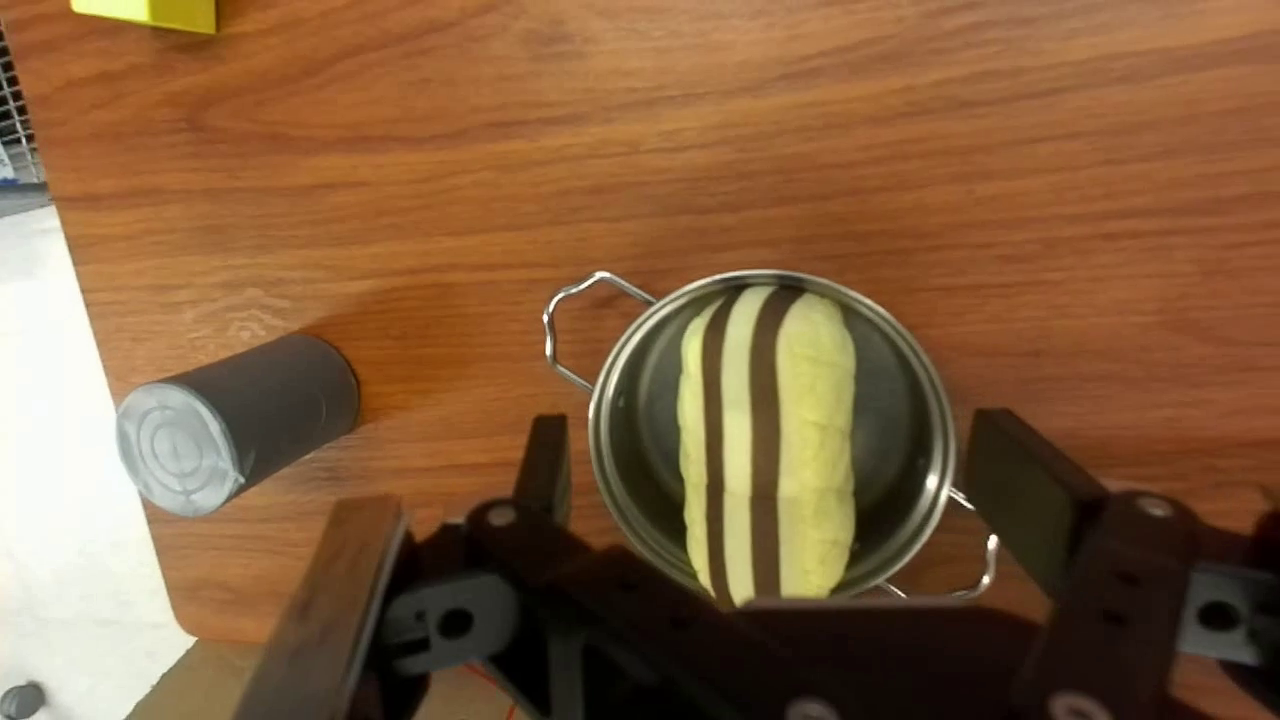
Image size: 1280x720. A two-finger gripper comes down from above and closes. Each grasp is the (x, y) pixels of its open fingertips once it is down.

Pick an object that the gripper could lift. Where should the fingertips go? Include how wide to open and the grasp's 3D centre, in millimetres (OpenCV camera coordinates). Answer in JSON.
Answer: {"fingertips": [[197, 330], [293, 502]], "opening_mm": 65, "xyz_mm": [-133, 18, 246]}

